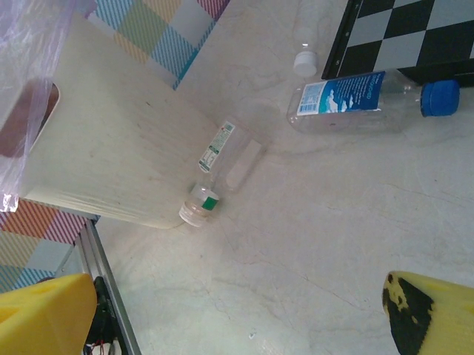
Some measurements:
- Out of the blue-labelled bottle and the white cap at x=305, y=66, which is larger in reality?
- the blue-labelled bottle
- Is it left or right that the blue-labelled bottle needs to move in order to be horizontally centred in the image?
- left
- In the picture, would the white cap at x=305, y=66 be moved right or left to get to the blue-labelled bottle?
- right
